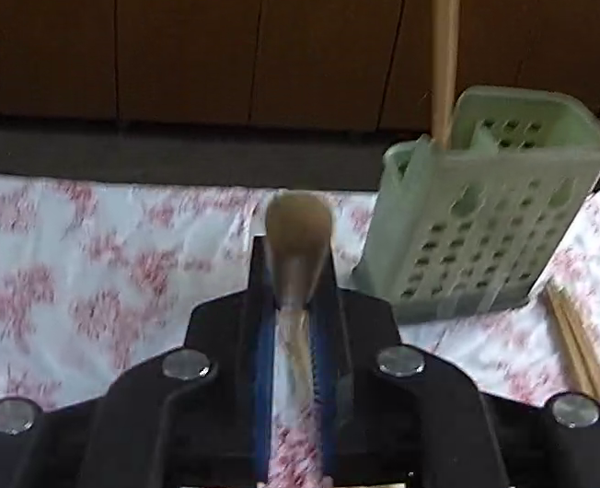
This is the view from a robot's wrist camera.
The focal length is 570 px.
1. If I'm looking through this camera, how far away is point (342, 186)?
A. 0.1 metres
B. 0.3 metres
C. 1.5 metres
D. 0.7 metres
C
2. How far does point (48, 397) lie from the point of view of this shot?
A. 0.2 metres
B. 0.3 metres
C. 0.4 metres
B
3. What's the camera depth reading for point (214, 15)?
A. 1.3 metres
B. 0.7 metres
A
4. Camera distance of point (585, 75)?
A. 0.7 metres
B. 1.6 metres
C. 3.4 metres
B
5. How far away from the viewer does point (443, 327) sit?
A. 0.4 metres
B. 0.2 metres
A
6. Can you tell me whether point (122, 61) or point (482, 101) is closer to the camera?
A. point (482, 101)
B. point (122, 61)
A
